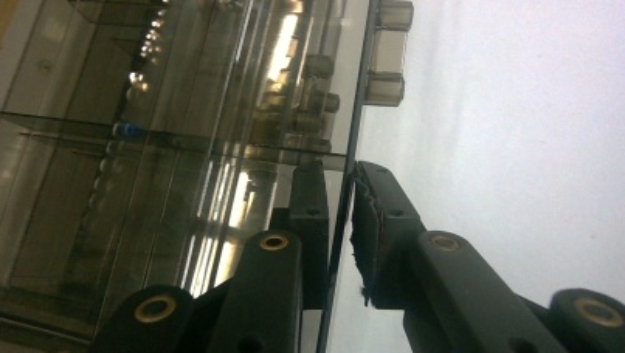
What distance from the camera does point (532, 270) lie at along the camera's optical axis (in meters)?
0.166

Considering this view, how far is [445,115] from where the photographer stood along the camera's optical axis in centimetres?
18.7

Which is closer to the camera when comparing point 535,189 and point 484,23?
point 535,189

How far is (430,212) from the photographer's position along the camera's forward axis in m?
0.177

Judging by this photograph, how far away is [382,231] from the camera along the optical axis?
2.96 inches

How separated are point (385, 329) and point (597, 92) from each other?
167 mm

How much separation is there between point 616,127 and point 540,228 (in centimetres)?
6.6

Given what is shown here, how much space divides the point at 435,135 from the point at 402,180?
3.1cm

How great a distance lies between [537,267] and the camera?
0.545ft

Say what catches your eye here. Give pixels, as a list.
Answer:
- box (211, 133)

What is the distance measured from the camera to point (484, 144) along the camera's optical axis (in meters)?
0.181

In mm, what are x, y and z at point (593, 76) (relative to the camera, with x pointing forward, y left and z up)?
(181, -149, 53)

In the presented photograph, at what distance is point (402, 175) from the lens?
0.600ft

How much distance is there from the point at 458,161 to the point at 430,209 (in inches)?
1.19

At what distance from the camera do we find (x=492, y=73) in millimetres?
188

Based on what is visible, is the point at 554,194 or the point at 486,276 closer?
the point at 486,276

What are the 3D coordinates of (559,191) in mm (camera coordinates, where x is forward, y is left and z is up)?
(172, -125, -8)
